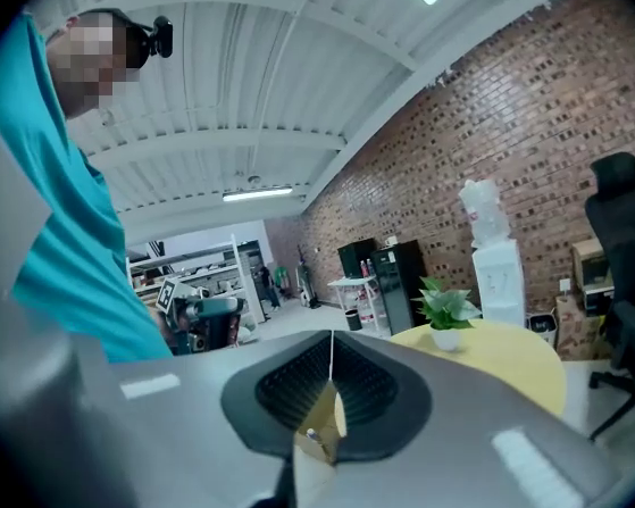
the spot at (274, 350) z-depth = 8 cm
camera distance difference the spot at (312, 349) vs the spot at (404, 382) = 4 cm
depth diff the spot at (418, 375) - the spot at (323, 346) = -4 cm
